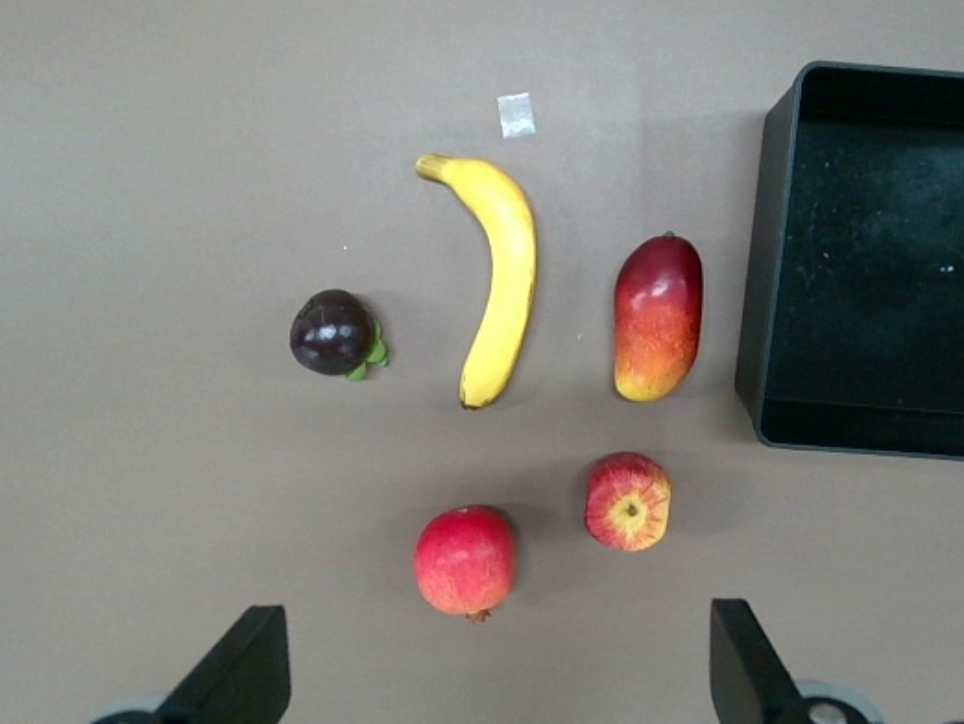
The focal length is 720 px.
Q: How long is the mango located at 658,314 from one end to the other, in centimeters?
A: That's around 11.4 cm.
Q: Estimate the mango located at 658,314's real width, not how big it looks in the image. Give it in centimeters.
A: roughly 6.1 cm
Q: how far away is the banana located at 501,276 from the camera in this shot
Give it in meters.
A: The banana located at 501,276 sits about 0.512 m away.
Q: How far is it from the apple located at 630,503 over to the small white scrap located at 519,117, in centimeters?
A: Roughly 29.3 cm.
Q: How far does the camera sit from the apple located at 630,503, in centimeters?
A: Roughly 51.2 cm.
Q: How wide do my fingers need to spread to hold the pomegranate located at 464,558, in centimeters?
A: It measures about 7.7 cm.
